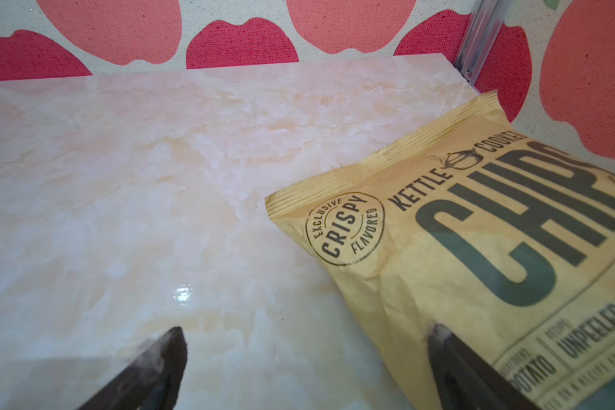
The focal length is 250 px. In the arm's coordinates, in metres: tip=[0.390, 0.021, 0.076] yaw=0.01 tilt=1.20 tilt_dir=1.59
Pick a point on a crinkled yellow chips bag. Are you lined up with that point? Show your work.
Crinkled yellow chips bag: pixel (487, 253)
Where the gripper would land if lowered straight down: (304, 379)
Gap right in the picture: about 0.077 m
Gap up in the picture: about 0.030 m
Picture right, in the arm's axes = (cos(yaw), sin(yaw)) = (cos(0.01), sin(0.01)) = (1.000, 0.010)
Picture up, in the arm's axes = (-sin(yaw), cos(yaw)) = (-0.010, 1.000)
Move = gap right * picture right + gap up * picture up = 0.077 * (1.000, 0.010) + 0.030 * (-0.010, 1.000) = (0.077, 0.031) m
New position = tip + move = (0.390, 0.021) + (0.077, 0.031) = (0.467, 0.052) m
Distance to move = sqrt(0.077^2 + 0.031^2) = 0.083 m
Lined up (within 0.02 m)? 0.083 >= 0.02, so no
